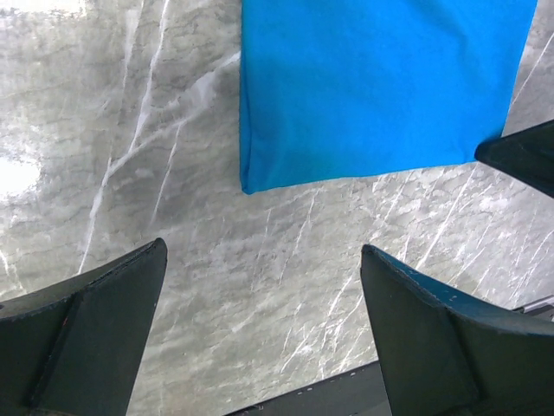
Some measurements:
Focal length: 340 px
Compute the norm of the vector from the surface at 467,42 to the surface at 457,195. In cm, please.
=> about 13.6 centimeters
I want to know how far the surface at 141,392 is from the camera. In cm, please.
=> about 23.8 centimeters
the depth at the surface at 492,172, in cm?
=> about 32.6 centimeters
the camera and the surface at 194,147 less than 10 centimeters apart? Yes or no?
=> no
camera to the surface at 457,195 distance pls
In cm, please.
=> about 31.4 centimeters
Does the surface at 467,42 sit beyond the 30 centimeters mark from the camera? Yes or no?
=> no
